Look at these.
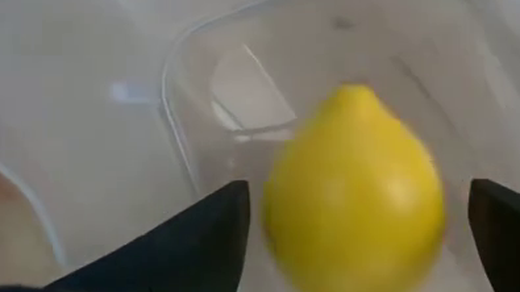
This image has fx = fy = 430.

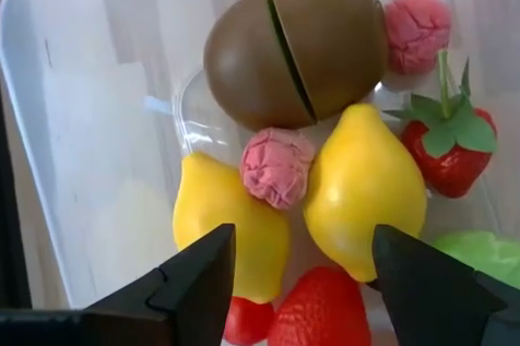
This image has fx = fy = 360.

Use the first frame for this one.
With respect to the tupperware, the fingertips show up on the left side of the frame.
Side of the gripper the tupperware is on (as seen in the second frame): left
